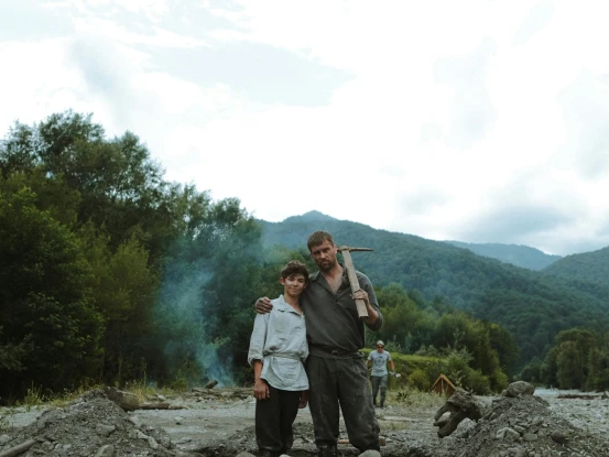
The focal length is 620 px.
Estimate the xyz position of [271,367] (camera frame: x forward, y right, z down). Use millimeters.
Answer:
(5292, -285, 1198)

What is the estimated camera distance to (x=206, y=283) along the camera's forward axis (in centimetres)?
3574

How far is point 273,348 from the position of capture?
208 inches

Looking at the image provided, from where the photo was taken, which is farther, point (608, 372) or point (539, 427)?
point (608, 372)

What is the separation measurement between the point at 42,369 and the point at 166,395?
13.6 feet

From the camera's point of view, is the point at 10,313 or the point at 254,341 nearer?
the point at 254,341

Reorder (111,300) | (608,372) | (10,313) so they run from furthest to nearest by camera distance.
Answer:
(608,372) → (111,300) → (10,313)

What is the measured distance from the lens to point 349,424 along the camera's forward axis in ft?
18.2

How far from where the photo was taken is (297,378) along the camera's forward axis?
530 centimetres

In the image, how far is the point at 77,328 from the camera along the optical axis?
68.0ft

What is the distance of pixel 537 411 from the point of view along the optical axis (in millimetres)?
7041

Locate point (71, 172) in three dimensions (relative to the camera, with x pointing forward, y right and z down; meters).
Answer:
(33.57, -12.55, -3.00)

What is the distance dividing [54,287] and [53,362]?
8.32 feet

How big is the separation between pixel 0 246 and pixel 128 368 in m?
10.4

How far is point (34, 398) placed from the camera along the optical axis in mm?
15787

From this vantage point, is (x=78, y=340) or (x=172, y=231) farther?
(x=172, y=231)

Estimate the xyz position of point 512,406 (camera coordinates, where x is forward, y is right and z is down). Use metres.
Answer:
(7.44, 2.54, 2.18)

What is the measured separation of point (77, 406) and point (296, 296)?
10.6 ft

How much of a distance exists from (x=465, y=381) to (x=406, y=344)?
17117 mm

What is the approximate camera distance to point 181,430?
35.1ft

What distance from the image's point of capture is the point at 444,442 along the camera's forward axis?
349 inches

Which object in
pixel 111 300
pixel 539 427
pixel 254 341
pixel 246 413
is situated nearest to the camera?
pixel 254 341

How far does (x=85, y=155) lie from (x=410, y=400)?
72.9 ft
